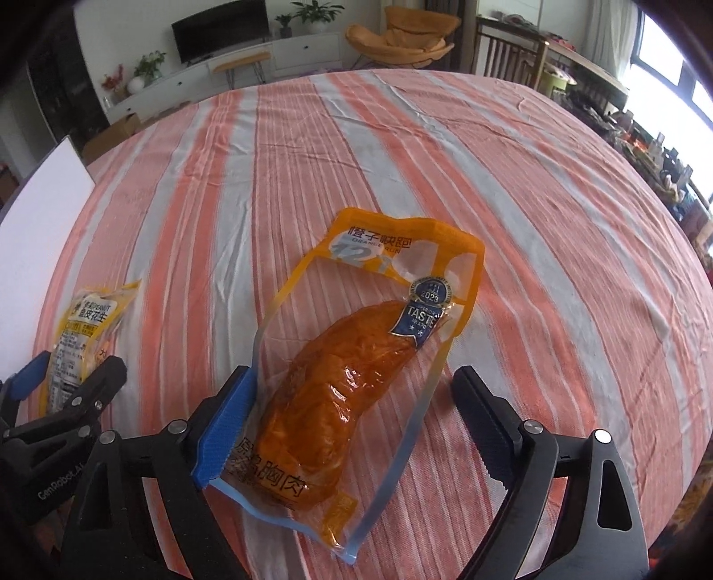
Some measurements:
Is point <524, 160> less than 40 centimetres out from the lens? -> Yes.
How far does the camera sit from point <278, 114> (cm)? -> 26.5 centimetres.
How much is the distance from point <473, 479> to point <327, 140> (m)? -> 0.268 metres.
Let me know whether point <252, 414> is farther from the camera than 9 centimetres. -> Yes.
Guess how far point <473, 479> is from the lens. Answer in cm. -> 9.2 centimetres.
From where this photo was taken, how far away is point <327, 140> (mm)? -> 222 millimetres.
